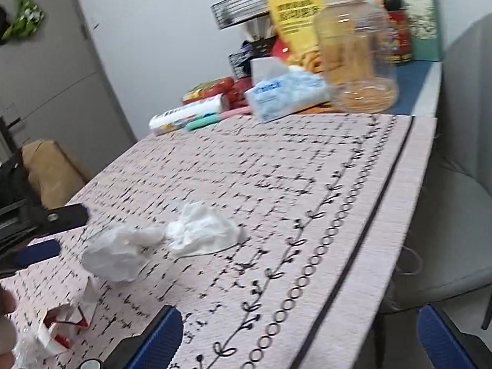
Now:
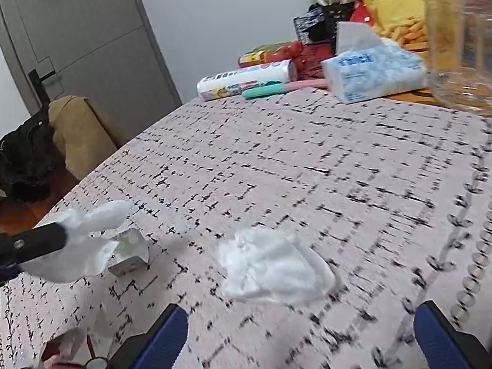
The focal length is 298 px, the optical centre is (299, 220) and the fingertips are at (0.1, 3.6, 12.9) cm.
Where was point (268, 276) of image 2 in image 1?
[196, 230]
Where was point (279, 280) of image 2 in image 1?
[203, 231]
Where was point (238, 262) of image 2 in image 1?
[178, 228]
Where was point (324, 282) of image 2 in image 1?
[233, 230]
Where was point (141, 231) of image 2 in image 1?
[115, 233]
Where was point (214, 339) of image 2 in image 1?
[166, 283]
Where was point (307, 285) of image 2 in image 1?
[221, 233]
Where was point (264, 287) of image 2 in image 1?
[195, 239]
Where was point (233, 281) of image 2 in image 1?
[176, 241]
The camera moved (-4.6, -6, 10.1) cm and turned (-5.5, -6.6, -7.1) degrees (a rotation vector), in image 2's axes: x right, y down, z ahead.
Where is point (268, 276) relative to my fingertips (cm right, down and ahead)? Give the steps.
In image 1: (196, 230)
Lens distortion: small
Corrected for the turn = (196, 230) rotated by (5.5, 6.6, 7.1) degrees = (234, 191)
Shift in y = 191 - 276 = -85 px
Pixels from centre = 191 - 220 = -29 px
Depth = (focal length * move down - pixels from centre * move ahead) / shift = (298 * (-6) - (-29) * 10.1) / (-85) = (-1788 - (-292.9)) / (-85) = -1495.1 / (-85) = 17.6 cm
Right of the camera = (x - centre x) * depth / focal length = (268 - 299) * 17.6 / 298 = -1.8 cm
Down from the camera = (y - centre y) * depth / focal length = (276 - 220) * 17.6 / 298 = 3.3 cm
Offset = (right, down, depth) - fingertips = (-1.8, 3.3, 17.6) - (0.1, 3.6, 12.9) = (-1.9, -0.3, 4.7) cm
Would closing now pinch that exact spot? no
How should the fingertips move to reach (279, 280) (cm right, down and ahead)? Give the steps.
In image 1: (203, 231)
Lens distortion: small
Corrected for the turn = (203, 231) rotated by (5.5, 6.6, 7.1) degrees = (241, 193)
Shift in y = 193 - 280 = -87 px
Pixels from centre = 193 - 220 = -27 px
Depth = (focal length * move down - pixels from centre * move ahead) / shift = (298 * (-6) - (-27) * 10.1) / (-87) = (-1788 - (-272.7)) / (-87) = -1515.3 / (-87) = 17.4 cm
Right of the camera = (x - centre x) * depth / focal length = (279 - 299) * 17.4 / 298 = -1.2 cm
Down from the camera = (y - centre y) * depth / focal length = (280 - 220) * 17.4 / 298 = 3.5 cm
Offset = (right, down, depth) - fingertips = (-1.2, 3.5, 17.4) - (0.1, 3.6, 12.9) = (-1.3, -0.1, 4.5) cm
Would closing now pinch that exact spot? no
